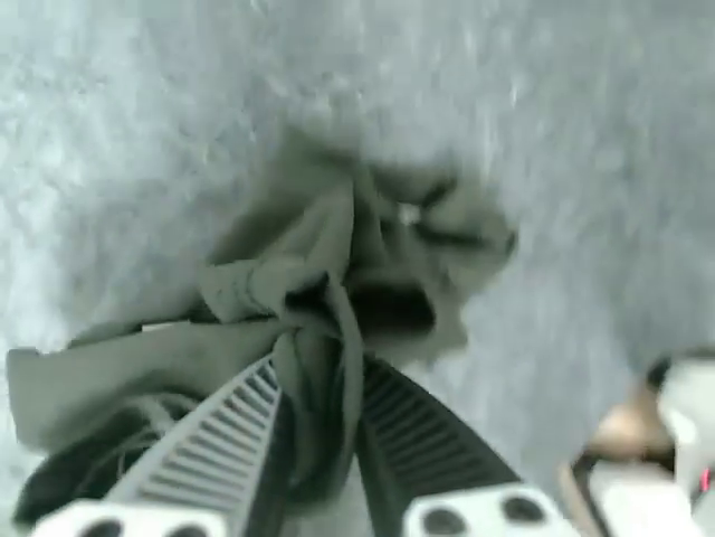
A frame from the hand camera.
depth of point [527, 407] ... 227 millimeters
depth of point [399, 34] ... 196 millimeters
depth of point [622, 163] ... 206 millimeters
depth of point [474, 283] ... 208 millimeters
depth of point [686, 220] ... 211 millimeters
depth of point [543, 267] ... 214 millimeters
